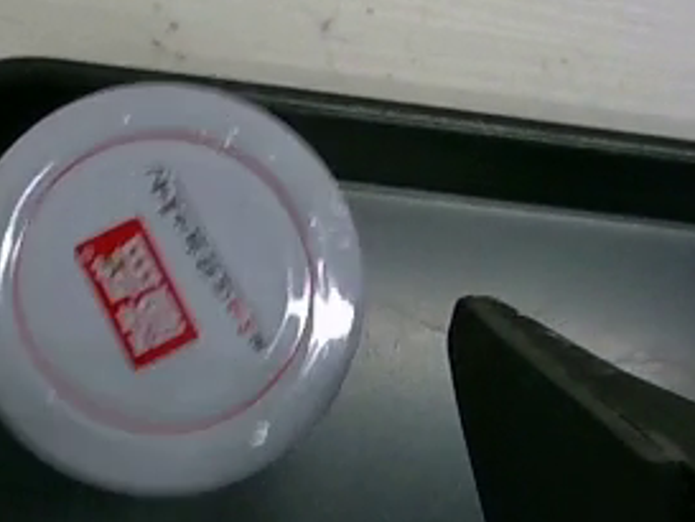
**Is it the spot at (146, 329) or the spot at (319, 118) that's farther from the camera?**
The spot at (319, 118)

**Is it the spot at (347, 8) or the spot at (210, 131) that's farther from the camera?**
The spot at (347, 8)

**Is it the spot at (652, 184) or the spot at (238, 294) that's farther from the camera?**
The spot at (652, 184)

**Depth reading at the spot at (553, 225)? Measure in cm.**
26.6cm

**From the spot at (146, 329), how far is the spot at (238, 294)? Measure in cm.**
1.4cm

